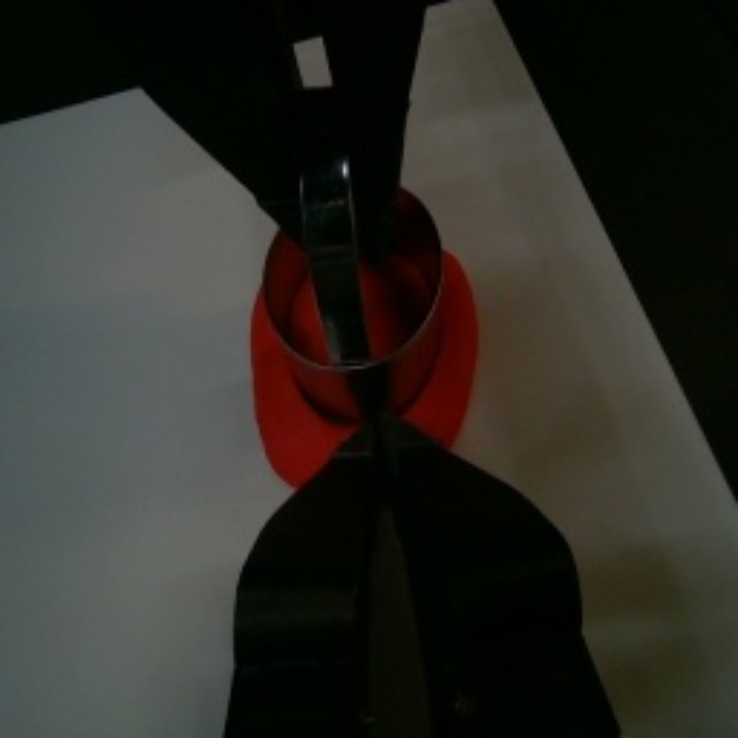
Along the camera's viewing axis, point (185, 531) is 14.5 cm out.
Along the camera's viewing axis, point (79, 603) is 14.0 cm out.
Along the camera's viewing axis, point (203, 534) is 14.5 cm out.
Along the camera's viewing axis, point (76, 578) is 14.3 cm out.
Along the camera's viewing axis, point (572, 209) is 18.0 cm out.
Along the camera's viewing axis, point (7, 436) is 16.1 cm out.
